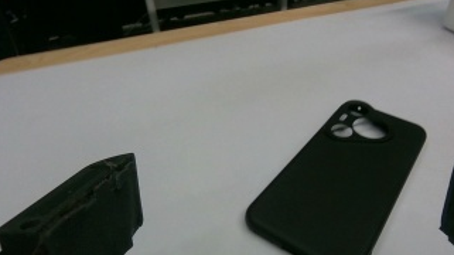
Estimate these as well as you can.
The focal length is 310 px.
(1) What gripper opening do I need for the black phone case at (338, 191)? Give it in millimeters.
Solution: 74 mm
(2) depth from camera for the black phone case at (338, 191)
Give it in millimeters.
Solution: 207 mm
